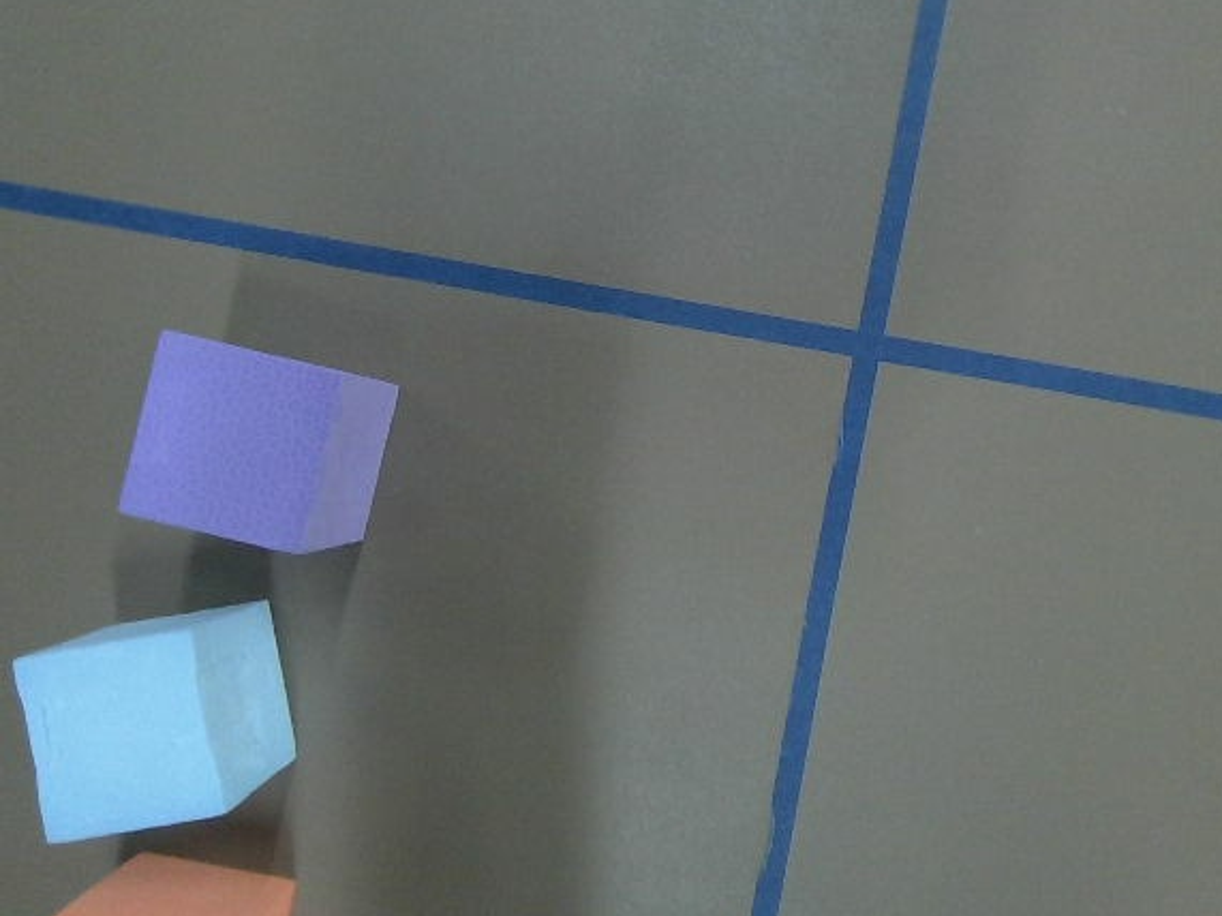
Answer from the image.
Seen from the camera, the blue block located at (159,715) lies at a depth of 31.4 centimeters.
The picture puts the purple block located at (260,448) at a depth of 31.3 centimeters.
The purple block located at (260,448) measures 7.9 centimeters across.
